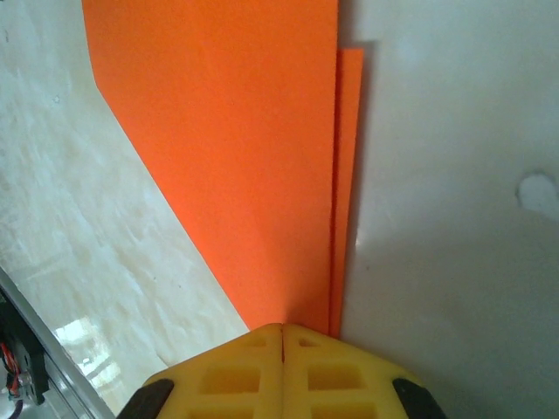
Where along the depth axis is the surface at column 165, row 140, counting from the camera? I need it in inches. Roughly 4.2 inches.
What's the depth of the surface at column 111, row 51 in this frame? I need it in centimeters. I'd estimate 11.3 centimeters.
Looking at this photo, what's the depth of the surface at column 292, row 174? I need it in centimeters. It's roughly 7.8 centimeters from the lens.
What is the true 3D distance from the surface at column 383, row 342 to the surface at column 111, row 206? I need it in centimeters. Around 11.9 centimeters.
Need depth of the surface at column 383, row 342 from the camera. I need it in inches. It's roughly 3.0 inches from the lens.
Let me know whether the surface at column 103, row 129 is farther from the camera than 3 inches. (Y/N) Y
